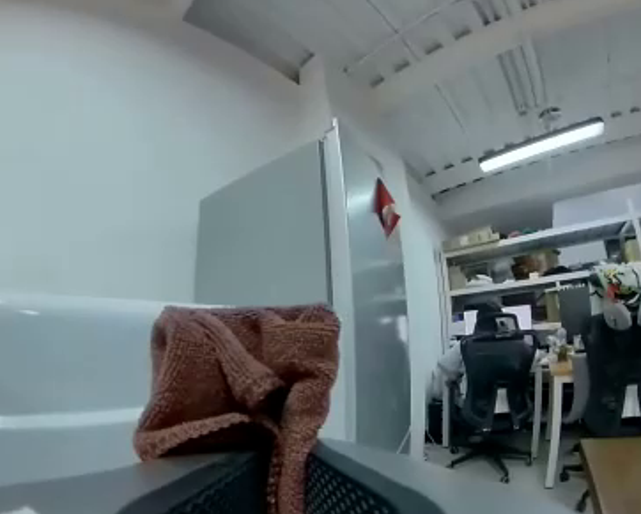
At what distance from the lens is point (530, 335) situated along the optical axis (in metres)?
1.50

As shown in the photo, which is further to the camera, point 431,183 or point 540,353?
point 431,183

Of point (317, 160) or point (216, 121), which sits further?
point (216, 121)

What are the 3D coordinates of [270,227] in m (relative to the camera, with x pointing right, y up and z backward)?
(-0.129, 0.077, -0.689)

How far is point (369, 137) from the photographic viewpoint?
6.080 ft

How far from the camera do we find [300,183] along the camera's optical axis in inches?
26.24

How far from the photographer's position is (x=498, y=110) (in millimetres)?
2235

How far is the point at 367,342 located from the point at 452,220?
338.4 centimetres

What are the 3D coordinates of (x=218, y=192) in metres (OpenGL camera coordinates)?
(-0.334, 0.223, -0.860)

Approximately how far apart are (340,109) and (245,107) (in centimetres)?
61.7

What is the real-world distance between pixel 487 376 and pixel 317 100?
2075 mm

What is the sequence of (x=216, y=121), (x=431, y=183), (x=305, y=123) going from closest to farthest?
(x=216, y=121) → (x=305, y=123) → (x=431, y=183)

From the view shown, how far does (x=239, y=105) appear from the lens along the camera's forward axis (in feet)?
4.47

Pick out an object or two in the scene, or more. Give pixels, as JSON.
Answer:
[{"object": "cloth", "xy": [247, 392]}]

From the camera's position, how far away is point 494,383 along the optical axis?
1.49 m

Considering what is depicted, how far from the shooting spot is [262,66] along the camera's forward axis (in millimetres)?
1616

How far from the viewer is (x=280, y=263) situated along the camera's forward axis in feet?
2.10

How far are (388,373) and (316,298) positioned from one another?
0.30 meters
